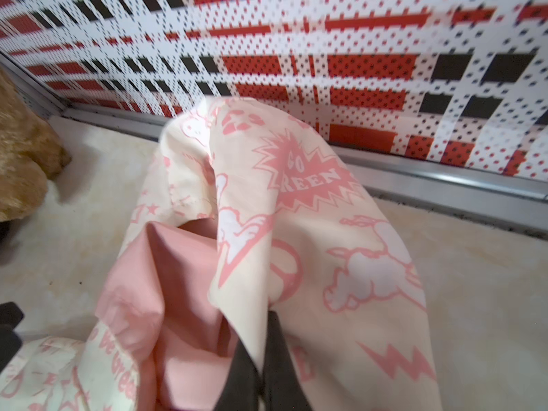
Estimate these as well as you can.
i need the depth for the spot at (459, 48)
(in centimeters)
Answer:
16.3 centimeters.
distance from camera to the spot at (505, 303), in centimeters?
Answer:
16.4 centimeters.
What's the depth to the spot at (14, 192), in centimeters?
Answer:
25.5 centimeters.
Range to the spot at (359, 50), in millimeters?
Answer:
188 millimeters.
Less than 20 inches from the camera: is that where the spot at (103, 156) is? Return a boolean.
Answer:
True
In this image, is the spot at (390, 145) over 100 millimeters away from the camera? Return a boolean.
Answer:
True
